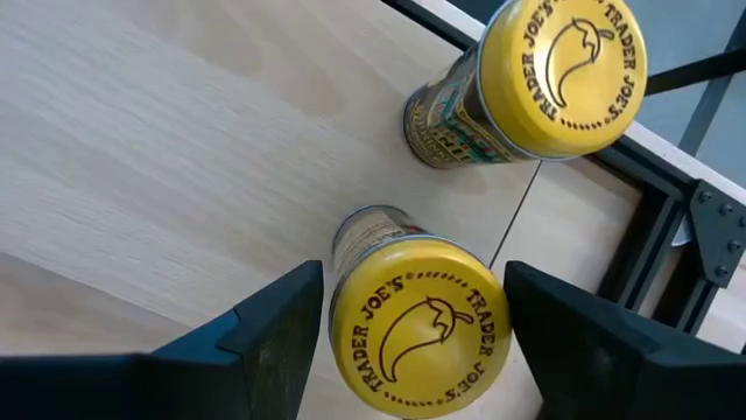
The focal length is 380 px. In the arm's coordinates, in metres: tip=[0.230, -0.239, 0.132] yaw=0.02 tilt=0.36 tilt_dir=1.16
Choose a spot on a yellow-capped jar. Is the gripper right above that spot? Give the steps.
Yellow-capped jar: pixel (420, 333)
Where the gripper would land: (414, 276)
Error right in the image ≈ -0.004 m
Error up in the image ≈ -0.010 m
Image right, in the arm's axes = (cos(yaw), sin(yaw)) = (cos(0.02), sin(0.02)) = (1.000, 0.020)
Image up, in the arm's axes = (-sin(yaw), cos(yaw)) = (-0.020, 1.000)
Move = error right × image right + error up × image up = -0.004 × (1.000, 0.020) + (-0.010) × (-0.020, 1.000) = (-0.004, -0.010) m
Goal = tip + move = (0.230, -0.239) + (-0.004, -0.010) = (0.226, -0.249) m
Length of the move = √((-0.004)² + (-0.010)²) = 0.011 m
Lined up (within 0.02 m)? 0.011 < 0.02, so yes
